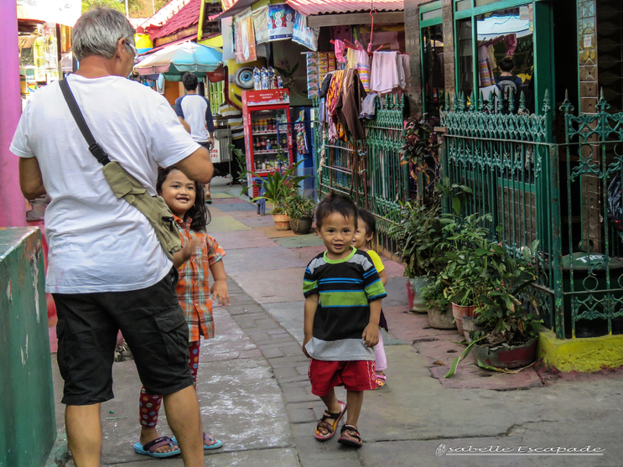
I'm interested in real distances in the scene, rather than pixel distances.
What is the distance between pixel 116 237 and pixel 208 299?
1.00 metres

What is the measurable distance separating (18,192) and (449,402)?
2.84 meters

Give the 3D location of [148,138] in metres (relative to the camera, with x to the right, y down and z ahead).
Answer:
(-0.62, -0.36, 2.75)

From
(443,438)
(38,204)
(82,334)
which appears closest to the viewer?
(82,334)

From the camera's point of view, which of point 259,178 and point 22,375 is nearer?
point 22,375

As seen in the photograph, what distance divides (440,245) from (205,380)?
2146 mm

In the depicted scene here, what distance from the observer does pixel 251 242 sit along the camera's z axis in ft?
31.8

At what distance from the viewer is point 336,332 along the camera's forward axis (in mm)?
3602

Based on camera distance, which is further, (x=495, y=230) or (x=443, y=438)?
(x=495, y=230)

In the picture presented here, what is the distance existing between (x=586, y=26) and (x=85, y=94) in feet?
14.4

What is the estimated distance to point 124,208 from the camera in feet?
8.93

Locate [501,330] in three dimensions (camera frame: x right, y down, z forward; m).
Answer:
(1.21, 0.62, 4.58)

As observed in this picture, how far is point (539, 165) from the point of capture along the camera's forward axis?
15.0 ft

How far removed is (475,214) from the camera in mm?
5527

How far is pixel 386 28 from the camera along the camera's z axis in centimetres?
1044

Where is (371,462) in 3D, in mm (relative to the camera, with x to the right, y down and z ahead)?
(285, 1095, 3456)

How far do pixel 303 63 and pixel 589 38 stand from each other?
9.20 meters

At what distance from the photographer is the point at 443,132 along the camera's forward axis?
21.2 feet

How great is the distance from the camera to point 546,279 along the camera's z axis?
4.68 m

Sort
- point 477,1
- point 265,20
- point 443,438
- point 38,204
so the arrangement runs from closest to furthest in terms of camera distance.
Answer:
point 443,438
point 38,204
point 477,1
point 265,20

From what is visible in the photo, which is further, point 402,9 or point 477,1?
point 402,9

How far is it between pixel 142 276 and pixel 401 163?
4.94m

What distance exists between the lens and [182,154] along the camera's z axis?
275cm
